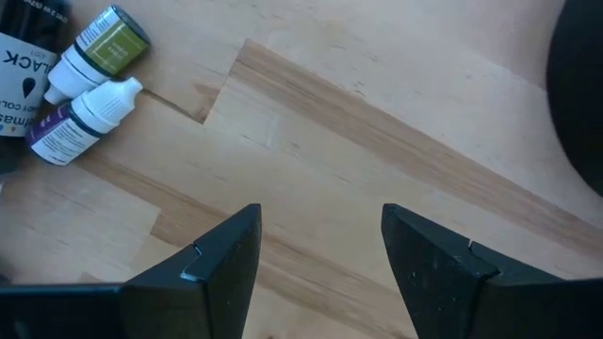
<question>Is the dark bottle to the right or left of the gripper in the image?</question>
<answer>left</answer>
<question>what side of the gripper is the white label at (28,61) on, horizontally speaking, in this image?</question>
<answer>left</answer>
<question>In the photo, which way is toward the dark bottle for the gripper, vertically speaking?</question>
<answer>up</answer>
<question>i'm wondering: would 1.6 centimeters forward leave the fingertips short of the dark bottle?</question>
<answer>yep</answer>
